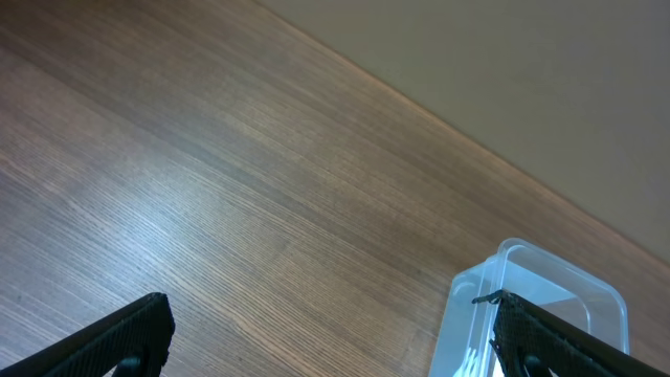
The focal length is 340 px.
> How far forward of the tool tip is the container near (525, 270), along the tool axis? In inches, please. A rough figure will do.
8
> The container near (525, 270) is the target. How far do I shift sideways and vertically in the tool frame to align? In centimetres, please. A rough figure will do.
19 right / 15 down
